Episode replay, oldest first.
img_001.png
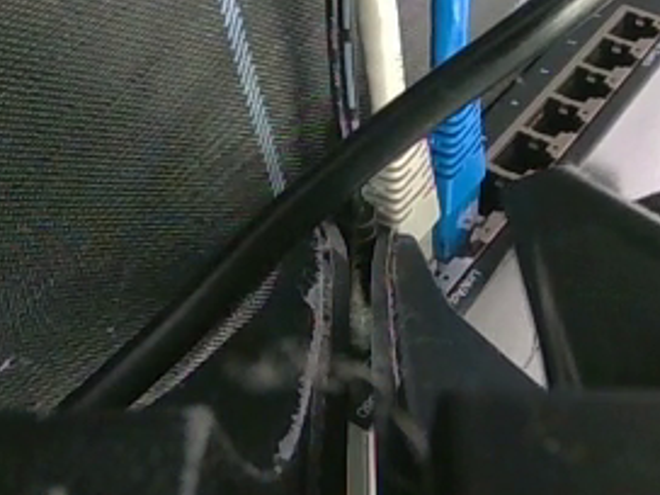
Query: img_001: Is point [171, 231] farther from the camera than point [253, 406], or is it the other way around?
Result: That would be point [171, 231].
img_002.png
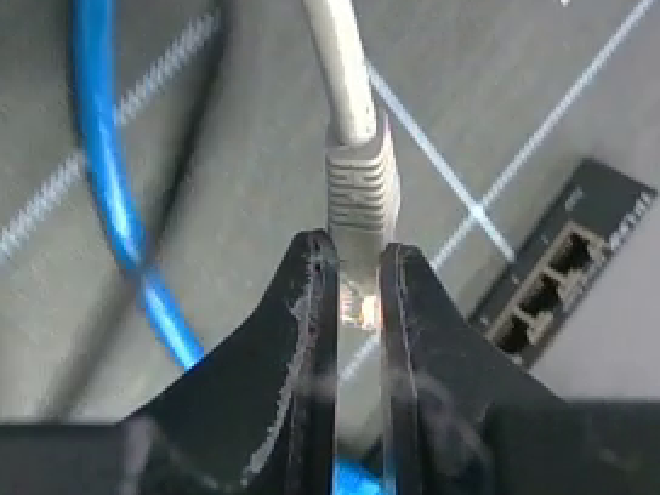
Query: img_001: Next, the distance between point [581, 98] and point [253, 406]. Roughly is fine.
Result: Straight line: 14 centimetres.
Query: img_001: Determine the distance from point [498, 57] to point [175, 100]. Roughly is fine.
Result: Estimated: 4 centimetres.
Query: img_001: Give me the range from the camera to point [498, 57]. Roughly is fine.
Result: Looks like 12 centimetres.
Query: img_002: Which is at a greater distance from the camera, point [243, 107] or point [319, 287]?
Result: Point [243, 107] sits farther back.
